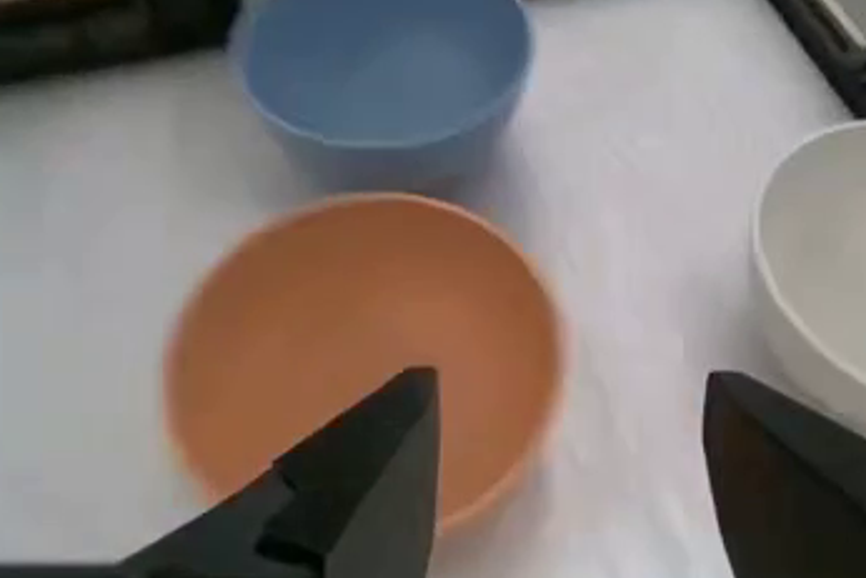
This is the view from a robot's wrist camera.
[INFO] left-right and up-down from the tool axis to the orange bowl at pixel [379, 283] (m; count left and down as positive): [0.064, 0.079]
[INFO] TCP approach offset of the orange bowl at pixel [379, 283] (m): 0.248
